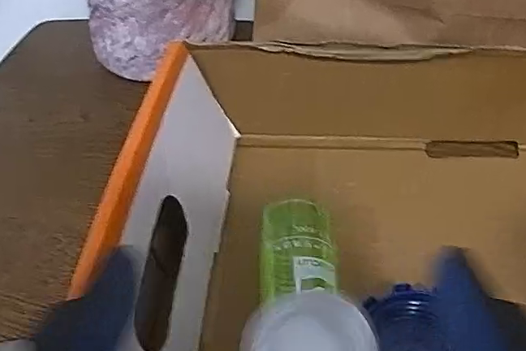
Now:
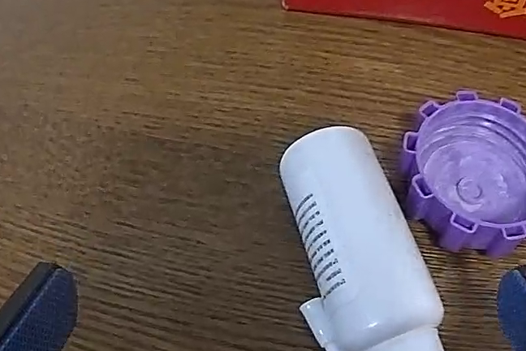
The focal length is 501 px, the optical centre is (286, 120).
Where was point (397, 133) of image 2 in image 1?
out of view
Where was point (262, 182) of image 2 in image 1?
out of view
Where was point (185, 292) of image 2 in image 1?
out of view
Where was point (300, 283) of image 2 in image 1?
out of view
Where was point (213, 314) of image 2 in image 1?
out of view
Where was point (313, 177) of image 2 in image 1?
out of view
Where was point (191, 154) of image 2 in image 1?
out of view
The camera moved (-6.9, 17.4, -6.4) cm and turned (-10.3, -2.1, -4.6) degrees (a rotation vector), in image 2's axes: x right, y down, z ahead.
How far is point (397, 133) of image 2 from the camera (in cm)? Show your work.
In image 1: out of view, so can't triangulate
Estimated depth ≈ 17.3 cm
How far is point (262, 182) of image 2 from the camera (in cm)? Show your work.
In image 1: out of view, so can't triangulate
Estimated depth ≈ 16.1 cm
